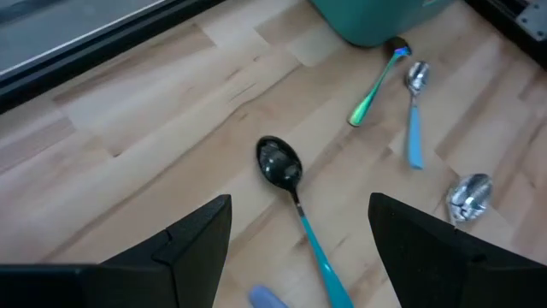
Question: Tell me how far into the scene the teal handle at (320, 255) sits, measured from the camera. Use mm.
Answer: 258 millimetres

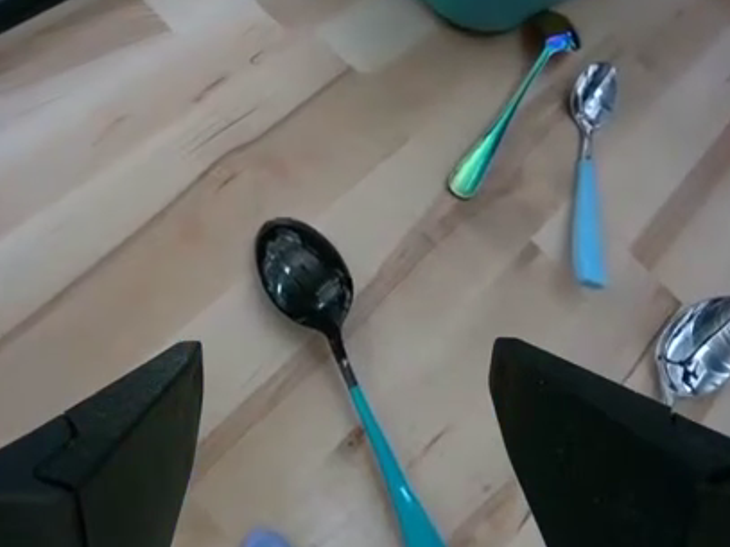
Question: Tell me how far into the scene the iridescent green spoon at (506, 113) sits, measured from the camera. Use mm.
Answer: 352 millimetres

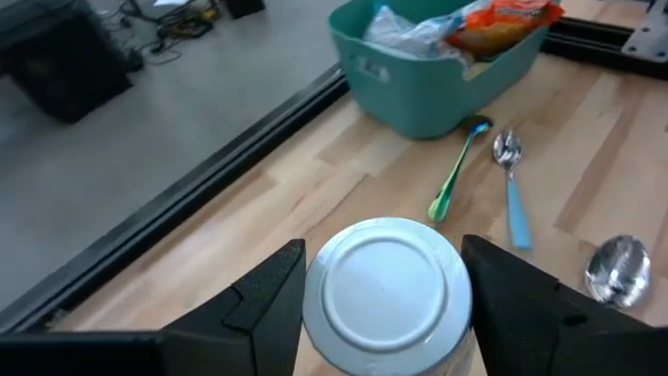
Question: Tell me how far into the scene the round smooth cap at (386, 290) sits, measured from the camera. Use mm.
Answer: 91 millimetres

